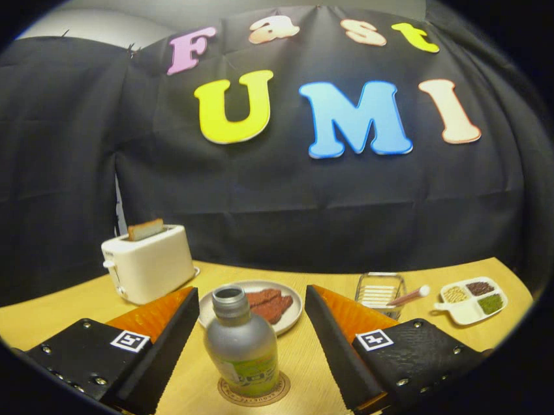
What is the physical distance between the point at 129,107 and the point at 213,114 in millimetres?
545

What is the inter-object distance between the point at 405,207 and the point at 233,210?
0.508 metres

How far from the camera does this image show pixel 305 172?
1.917 ft

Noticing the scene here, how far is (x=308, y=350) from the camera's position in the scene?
0.700ft

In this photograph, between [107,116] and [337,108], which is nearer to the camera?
[337,108]

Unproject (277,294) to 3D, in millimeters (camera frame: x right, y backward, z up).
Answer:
(3, -338, -170)

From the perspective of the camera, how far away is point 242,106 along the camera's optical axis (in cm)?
61.0

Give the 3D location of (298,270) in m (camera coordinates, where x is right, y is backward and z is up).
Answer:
(0.068, -0.617, -0.215)

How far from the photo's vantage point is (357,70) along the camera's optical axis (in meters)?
0.501

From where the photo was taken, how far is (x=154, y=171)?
0.725 metres

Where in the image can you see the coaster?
(257, 400)

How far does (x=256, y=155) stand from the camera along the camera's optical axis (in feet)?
2.016

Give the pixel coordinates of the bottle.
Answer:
(242, 348)

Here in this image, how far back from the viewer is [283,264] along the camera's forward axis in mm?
628

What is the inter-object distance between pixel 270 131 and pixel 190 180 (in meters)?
0.325

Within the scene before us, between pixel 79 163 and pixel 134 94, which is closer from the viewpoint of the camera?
pixel 79 163

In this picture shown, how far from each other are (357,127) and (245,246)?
20.76 inches

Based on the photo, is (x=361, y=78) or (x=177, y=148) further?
(x=177, y=148)

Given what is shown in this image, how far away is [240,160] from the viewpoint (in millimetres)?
629
